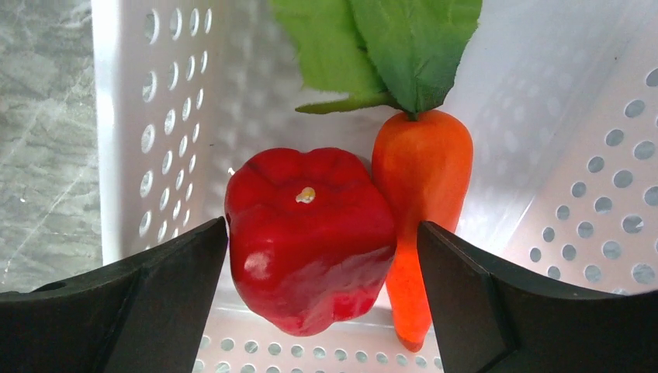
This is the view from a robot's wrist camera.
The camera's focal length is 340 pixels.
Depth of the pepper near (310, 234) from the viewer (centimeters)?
11.8
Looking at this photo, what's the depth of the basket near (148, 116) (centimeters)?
9.2
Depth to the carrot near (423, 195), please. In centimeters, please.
14.4
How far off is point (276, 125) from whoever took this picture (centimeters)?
16.7
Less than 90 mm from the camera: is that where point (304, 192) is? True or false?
False.
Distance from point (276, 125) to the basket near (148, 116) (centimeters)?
7.9
